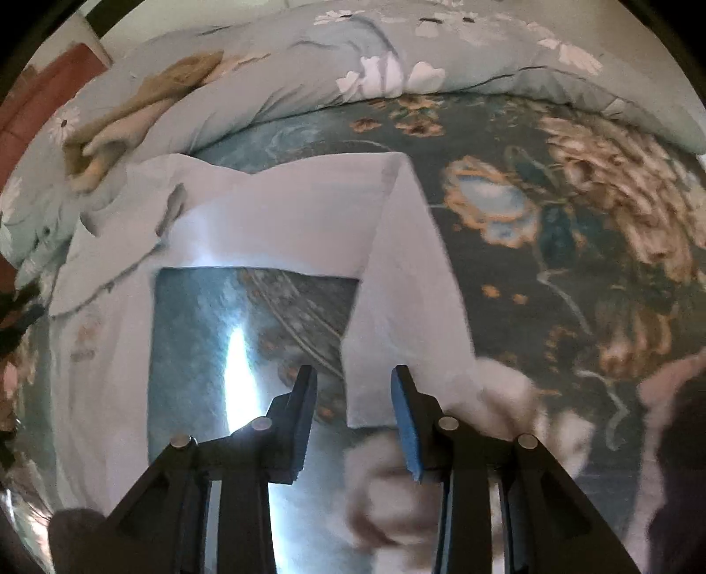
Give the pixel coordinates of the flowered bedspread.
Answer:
(552, 247)

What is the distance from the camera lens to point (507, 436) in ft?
0.420

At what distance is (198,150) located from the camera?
0.971ft

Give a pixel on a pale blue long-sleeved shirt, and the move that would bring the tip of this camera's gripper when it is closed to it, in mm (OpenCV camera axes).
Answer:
[283,221], offset (-52, -96, 61)

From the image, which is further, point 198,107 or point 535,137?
point 198,107

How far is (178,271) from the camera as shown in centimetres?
22.4

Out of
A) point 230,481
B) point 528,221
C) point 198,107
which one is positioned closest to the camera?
point 230,481

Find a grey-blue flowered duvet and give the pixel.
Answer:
(353, 58)

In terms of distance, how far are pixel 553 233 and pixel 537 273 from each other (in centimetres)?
4.2

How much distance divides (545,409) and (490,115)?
0.925 feet

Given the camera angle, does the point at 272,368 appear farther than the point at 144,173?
No

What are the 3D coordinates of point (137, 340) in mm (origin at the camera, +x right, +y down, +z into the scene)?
(-214, 39, 208)

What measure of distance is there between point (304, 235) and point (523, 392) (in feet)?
0.589

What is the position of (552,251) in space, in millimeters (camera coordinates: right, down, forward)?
(148, -37, 157)

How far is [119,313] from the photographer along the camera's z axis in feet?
0.759

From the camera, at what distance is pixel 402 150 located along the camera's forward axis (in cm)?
21.4

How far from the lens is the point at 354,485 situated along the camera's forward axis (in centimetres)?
13.9

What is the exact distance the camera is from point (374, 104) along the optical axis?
248 millimetres

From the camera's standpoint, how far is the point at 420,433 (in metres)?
0.078

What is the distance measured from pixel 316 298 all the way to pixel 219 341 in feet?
0.277
